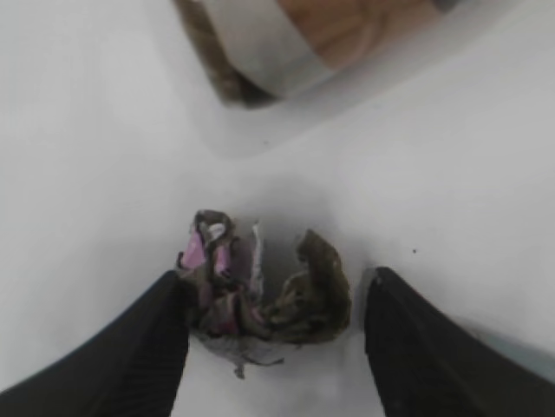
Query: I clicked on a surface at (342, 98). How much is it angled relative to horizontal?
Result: 0 deg
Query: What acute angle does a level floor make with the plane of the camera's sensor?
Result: 7 deg
